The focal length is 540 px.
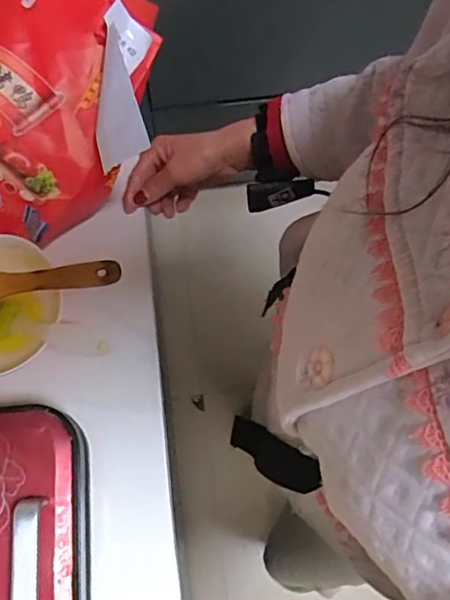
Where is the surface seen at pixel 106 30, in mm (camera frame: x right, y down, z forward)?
(-111, -252, 492)

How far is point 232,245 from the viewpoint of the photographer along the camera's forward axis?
4.642 feet

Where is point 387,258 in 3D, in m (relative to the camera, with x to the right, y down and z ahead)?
(0.076, -0.020, 0.256)

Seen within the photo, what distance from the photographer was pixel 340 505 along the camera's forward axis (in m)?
0.272

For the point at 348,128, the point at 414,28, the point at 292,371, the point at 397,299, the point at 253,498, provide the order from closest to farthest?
the point at 397,299, the point at 292,371, the point at 348,128, the point at 414,28, the point at 253,498

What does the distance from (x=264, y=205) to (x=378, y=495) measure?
38.1 centimetres

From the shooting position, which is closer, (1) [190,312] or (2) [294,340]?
(2) [294,340]

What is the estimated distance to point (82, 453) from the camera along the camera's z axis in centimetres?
45.3

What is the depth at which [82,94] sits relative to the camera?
497 millimetres

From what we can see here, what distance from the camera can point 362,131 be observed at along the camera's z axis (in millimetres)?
494

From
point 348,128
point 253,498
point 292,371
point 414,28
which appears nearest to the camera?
point 292,371

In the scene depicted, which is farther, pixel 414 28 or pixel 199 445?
pixel 199 445

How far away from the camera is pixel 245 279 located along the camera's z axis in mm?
1445

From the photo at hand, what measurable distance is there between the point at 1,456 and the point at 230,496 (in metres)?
1.001

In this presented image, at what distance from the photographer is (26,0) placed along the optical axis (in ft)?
1.613

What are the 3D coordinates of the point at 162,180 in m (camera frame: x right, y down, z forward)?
(-0.067, -0.128, 0.569)

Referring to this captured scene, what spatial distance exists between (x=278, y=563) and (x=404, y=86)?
0.725 meters

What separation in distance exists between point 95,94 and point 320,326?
1.127 ft

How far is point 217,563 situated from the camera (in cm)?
128.0

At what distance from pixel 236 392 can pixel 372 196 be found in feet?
3.913

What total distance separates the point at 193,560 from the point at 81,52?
3.720 ft

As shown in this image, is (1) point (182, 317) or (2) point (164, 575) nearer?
(2) point (164, 575)

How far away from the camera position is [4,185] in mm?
502
